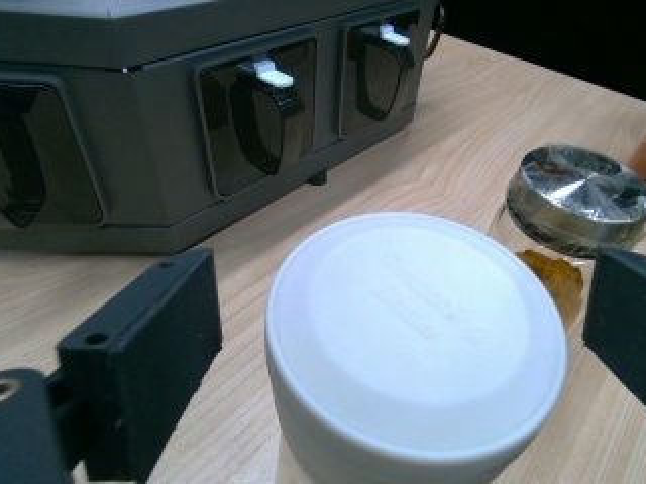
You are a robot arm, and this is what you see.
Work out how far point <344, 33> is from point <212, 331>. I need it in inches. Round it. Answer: About 11 inches apart.
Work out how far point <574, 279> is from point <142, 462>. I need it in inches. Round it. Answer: About 8 inches apart.
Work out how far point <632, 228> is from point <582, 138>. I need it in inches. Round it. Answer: About 15 inches apart.
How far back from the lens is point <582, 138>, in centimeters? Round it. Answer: I'd say 52 centimeters.
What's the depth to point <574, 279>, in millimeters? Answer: Approximately 217 millimeters.
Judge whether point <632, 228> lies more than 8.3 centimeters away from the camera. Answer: yes
